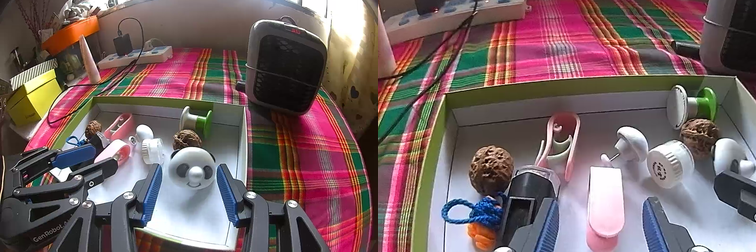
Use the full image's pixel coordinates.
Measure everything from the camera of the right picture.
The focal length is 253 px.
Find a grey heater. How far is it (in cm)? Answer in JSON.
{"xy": [750, 24], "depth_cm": 20.6}
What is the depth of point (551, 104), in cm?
18.2
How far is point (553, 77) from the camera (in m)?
0.23
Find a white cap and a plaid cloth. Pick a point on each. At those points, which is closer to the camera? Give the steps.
White cap: at (671, 163), depth: about 14.3 cm
Plaid cloth: at (559, 42), depth: about 27.2 cm
Depths: 14.3 < 27.2
Closer: white cap
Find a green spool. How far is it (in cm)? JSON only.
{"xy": [693, 106], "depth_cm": 18.0}
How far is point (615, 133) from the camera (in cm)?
18.7
